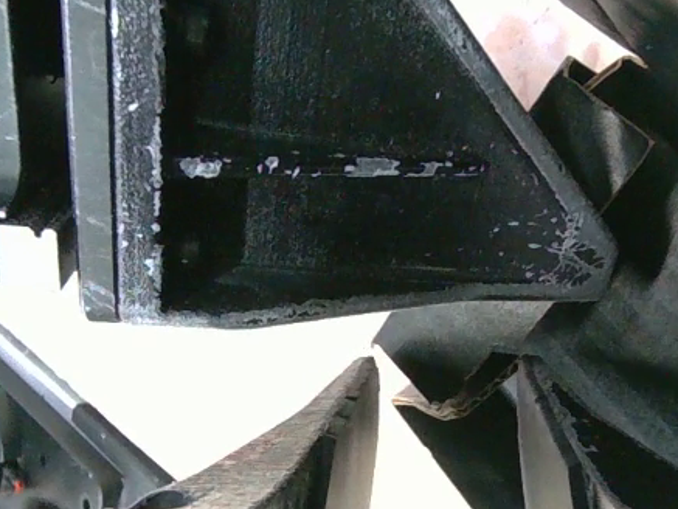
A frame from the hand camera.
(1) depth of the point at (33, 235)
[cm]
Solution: 9.5 cm
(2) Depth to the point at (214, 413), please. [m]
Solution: 0.253 m
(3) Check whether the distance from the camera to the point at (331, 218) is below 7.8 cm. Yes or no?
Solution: no
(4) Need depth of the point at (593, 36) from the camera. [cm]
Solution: 14.8 cm
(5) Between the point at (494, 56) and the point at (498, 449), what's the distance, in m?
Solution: 0.098 m
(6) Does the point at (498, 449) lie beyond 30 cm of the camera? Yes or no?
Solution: no
